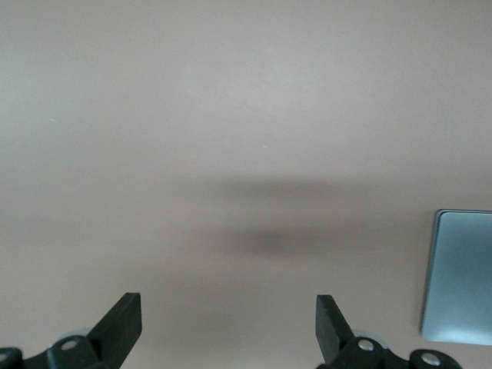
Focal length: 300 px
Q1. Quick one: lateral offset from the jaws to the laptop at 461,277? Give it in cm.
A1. It comes to 32.3 centimeters to the right.

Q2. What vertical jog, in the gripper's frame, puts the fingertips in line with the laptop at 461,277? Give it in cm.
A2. Go 9.3 centimeters down.

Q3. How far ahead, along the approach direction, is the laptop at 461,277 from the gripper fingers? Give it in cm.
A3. Roughly 26.3 centimeters ahead of the tips.

